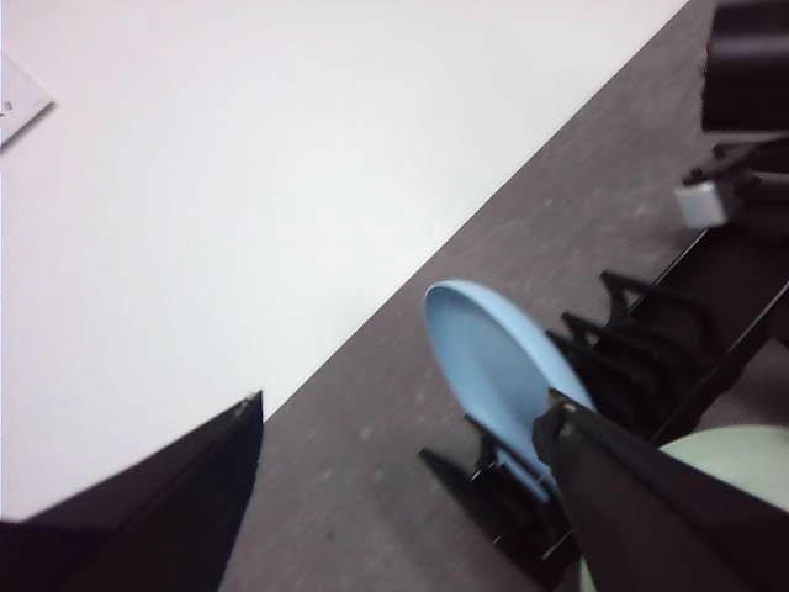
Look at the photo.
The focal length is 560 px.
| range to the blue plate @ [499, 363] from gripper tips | 13.5 inches. |
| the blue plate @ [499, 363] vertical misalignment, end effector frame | 5.6 inches down. |
